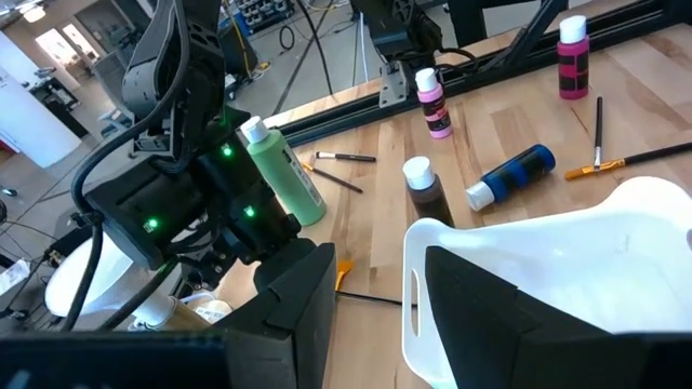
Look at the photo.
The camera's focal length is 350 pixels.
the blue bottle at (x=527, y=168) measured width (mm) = 31
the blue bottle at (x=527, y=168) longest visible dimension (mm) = 102
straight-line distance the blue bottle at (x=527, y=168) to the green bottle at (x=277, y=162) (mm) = 285
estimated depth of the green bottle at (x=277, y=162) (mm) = 431
